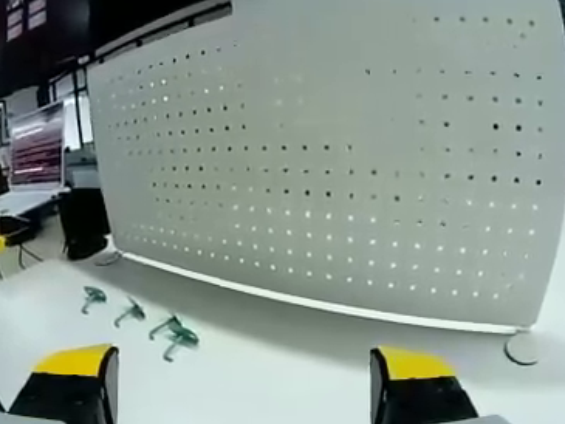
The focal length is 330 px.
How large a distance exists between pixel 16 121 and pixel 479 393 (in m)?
1.267

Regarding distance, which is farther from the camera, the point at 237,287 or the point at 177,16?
the point at 177,16

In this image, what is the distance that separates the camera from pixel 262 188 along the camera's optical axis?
1.311 ft

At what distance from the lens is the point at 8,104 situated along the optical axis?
3132 millimetres

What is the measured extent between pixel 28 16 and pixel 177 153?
0.652m

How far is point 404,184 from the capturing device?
32.2 cm

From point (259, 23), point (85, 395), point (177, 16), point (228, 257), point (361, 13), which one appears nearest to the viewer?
point (85, 395)

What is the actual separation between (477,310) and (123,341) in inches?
16.66

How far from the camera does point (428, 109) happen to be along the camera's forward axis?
0.287 m

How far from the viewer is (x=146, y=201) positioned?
50.9 cm

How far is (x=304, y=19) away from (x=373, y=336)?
359mm

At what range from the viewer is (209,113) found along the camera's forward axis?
400 millimetres

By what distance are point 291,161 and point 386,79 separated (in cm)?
14.1

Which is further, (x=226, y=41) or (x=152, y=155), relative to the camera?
(x=152, y=155)

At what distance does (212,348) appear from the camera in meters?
0.344

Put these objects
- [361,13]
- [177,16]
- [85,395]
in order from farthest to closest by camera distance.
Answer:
[177,16]
[361,13]
[85,395]

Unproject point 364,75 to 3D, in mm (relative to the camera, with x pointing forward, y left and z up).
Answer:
(304, -86, 136)

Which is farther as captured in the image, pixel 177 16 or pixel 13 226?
pixel 177 16

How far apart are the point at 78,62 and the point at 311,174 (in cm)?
61.1

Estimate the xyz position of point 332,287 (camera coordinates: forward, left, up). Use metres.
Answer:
(0.398, -0.063, -0.093)

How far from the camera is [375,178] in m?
0.335

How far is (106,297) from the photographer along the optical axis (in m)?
0.435

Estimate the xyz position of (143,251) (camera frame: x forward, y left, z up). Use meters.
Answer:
(0.556, 0.251, -0.074)
